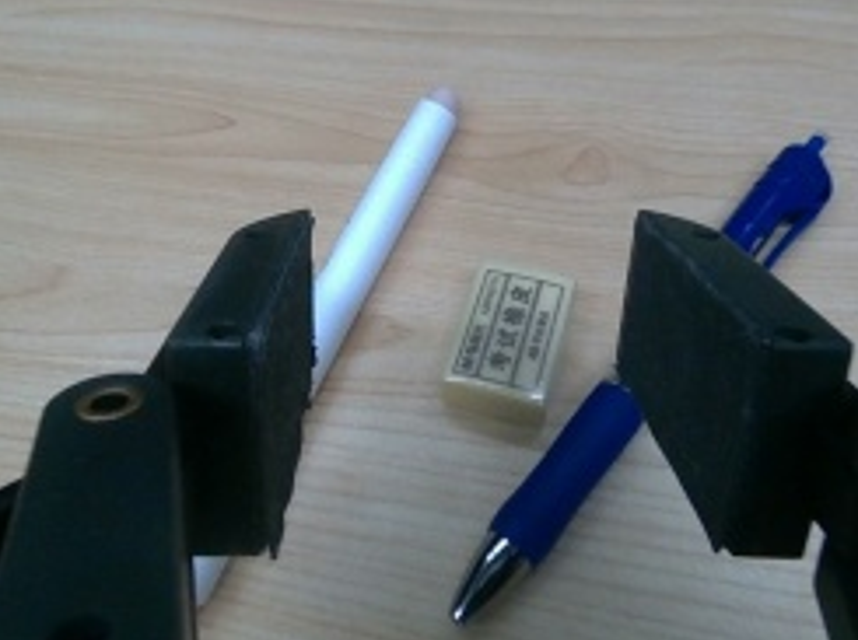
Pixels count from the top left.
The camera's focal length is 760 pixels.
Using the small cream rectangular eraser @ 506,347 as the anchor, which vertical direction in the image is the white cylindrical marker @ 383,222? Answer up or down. up
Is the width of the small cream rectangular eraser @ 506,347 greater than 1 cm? Yep
